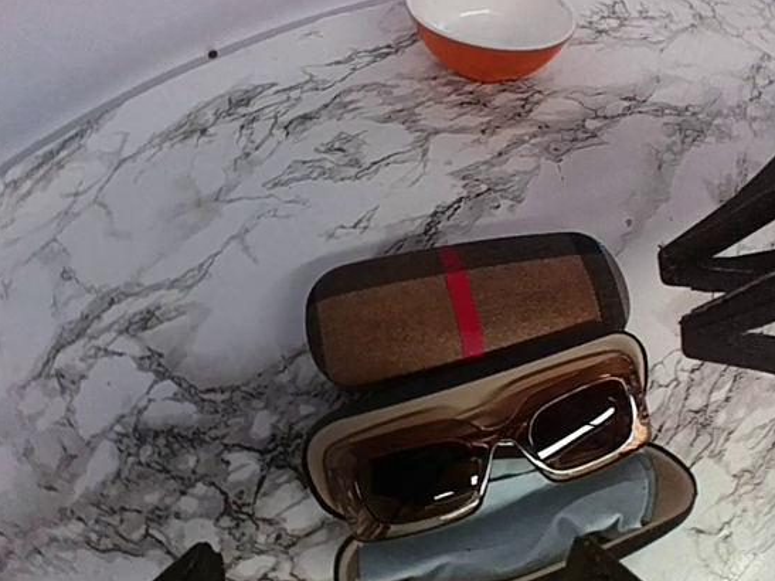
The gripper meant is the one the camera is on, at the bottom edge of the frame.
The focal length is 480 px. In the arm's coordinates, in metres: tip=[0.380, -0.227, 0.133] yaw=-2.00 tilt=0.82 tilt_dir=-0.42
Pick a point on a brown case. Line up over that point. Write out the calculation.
Brown case: at (400, 315)
Going straight down, the gripper lands at: (398, 539)
Error right in the picture ≈ 0.003 m
Error up in the picture ≈ 0.095 m
Picture right, in the arm's axes = (cos(yaw), sin(yaw)) = (cos(-2.00), sin(-2.00)) = (-0.416, -0.909)
Picture up, in the arm's axes = (-sin(yaw), cos(yaw)) = (0.909, -0.416)
Move = error right × picture right + error up × picture up = 0.003 × (-0.416, -0.909) + 0.095 × (0.909, -0.416) = (0.085, -0.042) m
Target = tip + move = (0.380, -0.227) + (0.085, -0.042) = (0.465, -0.269) m
Length of the move = √(0.085² + (-0.042)²) = 0.095 m
Lined up before the move (within 0.02 m)? 0.095 ≥ 0.02, so no
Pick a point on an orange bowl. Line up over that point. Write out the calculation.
Orange bowl: at (495, 24)
Going straight down, the gripper lands at: (398, 539)
Error right in the picture ≈ 0.082 m
Error up in the picture ≈ 0.340 m
Picture right, in the arm's axes = (cos(yaw), sin(yaw)) = (cos(-2.00), sin(-2.00)) = (-0.416, -0.909)
Picture up, in the arm's axes = (-sin(yaw), cos(yaw)) = (0.909, -0.416)
Move = error right × picture right + error up × picture up = 0.082 × (-0.416, -0.909) + 0.340 × (0.909, -0.416) = (0.275, -0.216) m
Target = tip + move = (0.380, -0.227) + (0.275, -0.216) = (0.655, -0.443) m
Length of the move = √(0.275² + (-0.216)²) = 0.350 m
Lined up before the move (within 0.02 m)? 0.350 ≥ 0.02, so no
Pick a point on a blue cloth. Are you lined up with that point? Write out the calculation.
Blue cloth: at (529, 520)
Going straight down, the gripper lands at: (398, 539)
Error right in the picture ≈ 0.056 m
Error up in the picture ≈ 0.005 m
Picture right, in the arm's axes = (cos(yaw), sin(yaw)) = (cos(-2.00), sin(-2.00)) = (-0.416, -0.909)
Picture up, in the arm's axes = (-sin(yaw), cos(yaw)) = (0.909, -0.416)
Move = error right × picture right + error up × picture up = 0.056 × (-0.416, -0.909) + 0.005 × (0.909, -0.416) = (-0.019, -0.053) m
Target = tip + move = (0.380, -0.227) + (-0.019, -0.053) = (0.361, -0.280) m
Length of the move = √((-0.019)² + (-0.053)²) = 0.056 m
Lined up (within 0.02 m)? 0.056 ≥ 0.02, so no
